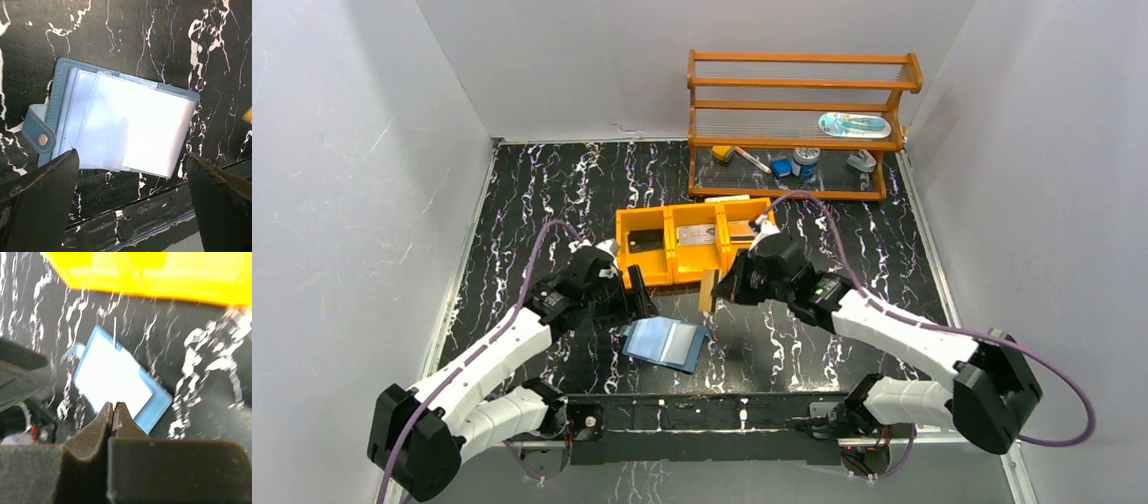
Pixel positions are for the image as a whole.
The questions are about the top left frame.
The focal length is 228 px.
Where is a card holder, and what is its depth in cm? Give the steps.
Pixel: (126, 126)
Edge pixels: (96, 168), (121, 72)
Apparent span = sqrt((121 - 96)**2 + (168 - 72)**2) = 99 px
Real span ~ 9.9 cm
Distance from the camera = focal length * real span / apparent span = 228 * 9.9 / 99 = 22.8 cm
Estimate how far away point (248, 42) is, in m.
0.289
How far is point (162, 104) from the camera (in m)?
0.247
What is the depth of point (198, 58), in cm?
25.8
